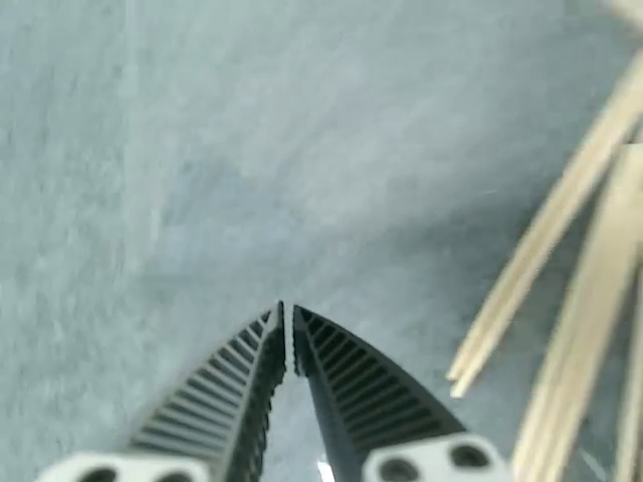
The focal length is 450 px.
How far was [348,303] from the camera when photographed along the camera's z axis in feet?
0.71

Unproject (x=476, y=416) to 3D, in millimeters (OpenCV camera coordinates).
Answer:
(66, 73, 191)

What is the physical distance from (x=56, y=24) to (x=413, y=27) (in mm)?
246

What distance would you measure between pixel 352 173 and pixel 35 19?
0.27m

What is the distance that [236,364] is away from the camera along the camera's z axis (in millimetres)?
102

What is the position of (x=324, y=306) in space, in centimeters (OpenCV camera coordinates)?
(0.2, 3.1, 22.0)

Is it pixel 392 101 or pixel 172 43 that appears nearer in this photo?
pixel 392 101

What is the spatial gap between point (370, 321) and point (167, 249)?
0.12 metres

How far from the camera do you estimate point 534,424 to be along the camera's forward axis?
18.2cm

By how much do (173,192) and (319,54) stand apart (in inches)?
4.35

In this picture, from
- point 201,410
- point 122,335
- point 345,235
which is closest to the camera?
point 201,410

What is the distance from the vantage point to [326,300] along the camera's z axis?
219mm

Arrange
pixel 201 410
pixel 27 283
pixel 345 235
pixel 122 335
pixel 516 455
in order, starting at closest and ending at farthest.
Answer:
pixel 201 410 < pixel 516 455 < pixel 345 235 < pixel 122 335 < pixel 27 283

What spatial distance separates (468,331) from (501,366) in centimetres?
1.9

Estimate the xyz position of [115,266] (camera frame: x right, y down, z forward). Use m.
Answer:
(-0.118, 0.014, 0.262)

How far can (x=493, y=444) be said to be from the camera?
0.19 metres

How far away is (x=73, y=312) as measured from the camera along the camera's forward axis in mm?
266

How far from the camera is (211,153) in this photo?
253mm

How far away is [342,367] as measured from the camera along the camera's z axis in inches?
4.03

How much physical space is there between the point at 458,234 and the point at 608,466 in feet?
0.35

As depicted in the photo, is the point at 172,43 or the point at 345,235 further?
the point at 172,43

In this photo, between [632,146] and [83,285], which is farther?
[83,285]

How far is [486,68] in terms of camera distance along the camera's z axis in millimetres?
213
